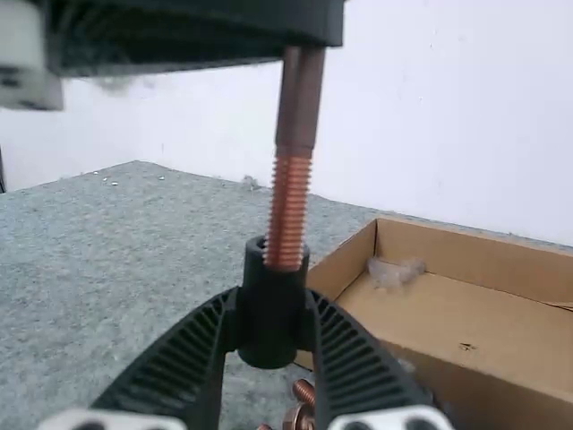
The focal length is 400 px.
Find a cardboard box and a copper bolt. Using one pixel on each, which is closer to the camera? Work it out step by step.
Cardboard box: at (482, 324), depth: about 27.4 cm
Copper bolt: at (303, 64), depth: about 9.6 cm
Depths: 9.6 < 27.4
Closer to the camera: copper bolt
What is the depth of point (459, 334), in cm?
26.4
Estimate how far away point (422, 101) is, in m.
0.419
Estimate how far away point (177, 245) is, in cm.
39.9
